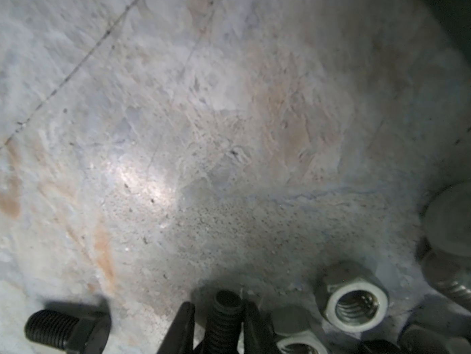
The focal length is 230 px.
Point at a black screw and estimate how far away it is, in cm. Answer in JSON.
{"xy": [62, 331], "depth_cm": 9.3}
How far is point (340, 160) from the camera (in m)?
0.077
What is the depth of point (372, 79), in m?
0.070
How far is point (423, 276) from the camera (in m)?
0.080
